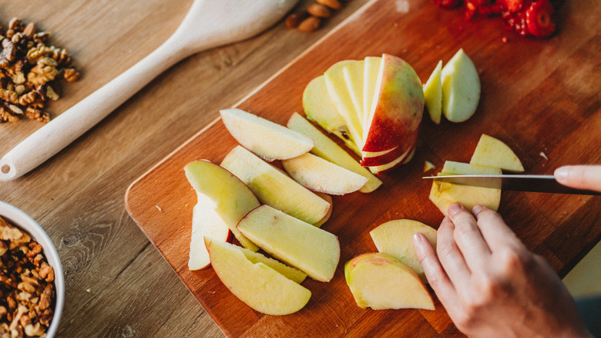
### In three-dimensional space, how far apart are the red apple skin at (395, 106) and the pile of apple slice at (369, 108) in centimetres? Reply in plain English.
The red apple skin at (395, 106) and the pile of apple slice at (369, 108) sit about 2.6 centimetres from each other.

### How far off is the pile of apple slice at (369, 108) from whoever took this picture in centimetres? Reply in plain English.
The z-distance from the camera to the pile of apple slice at (369, 108) is 38.6 centimetres.

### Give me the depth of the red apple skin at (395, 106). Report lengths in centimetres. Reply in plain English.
The red apple skin at (395, 106) appears at a camera distance of 36.4 centimetres.

